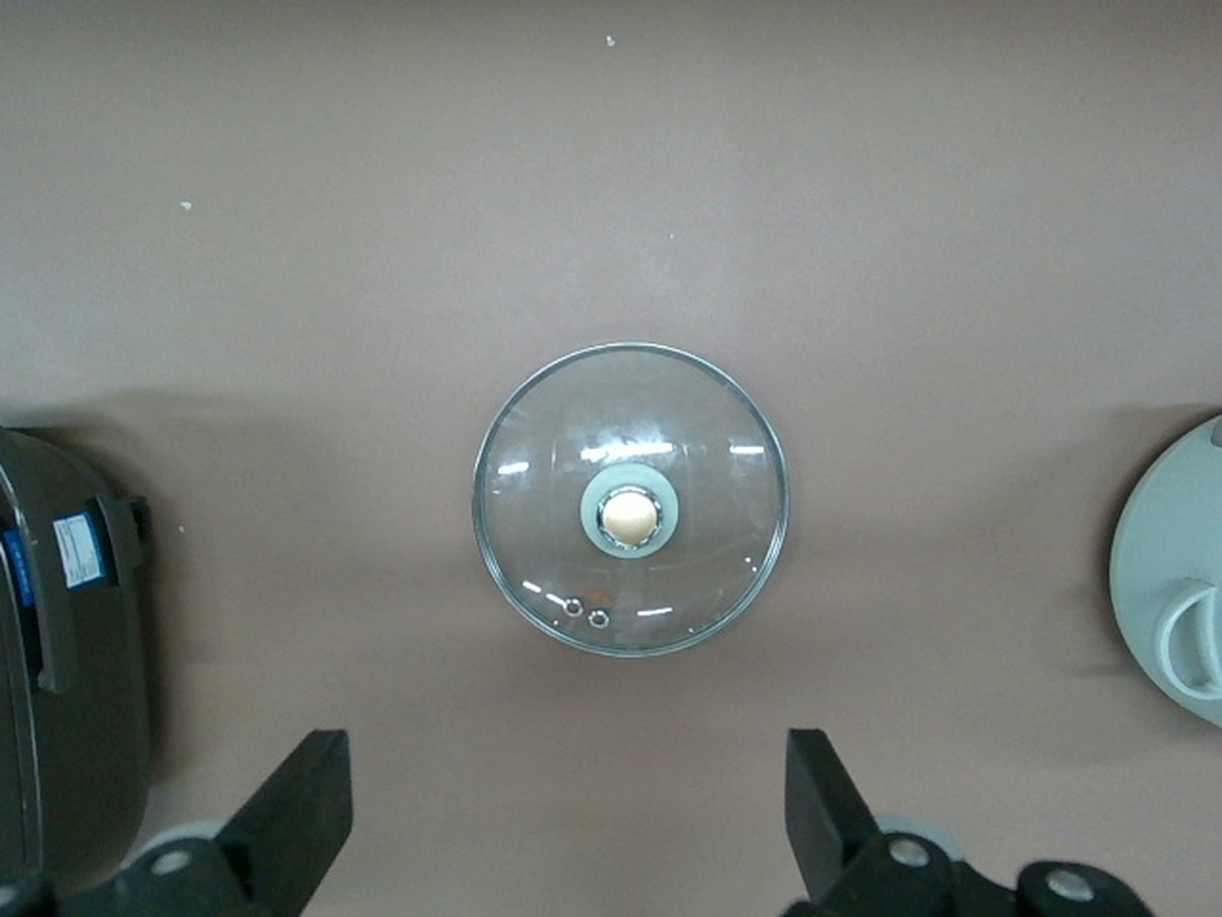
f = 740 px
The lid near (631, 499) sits 54.6 cm from the camera.
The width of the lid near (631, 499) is 24.0 cm.
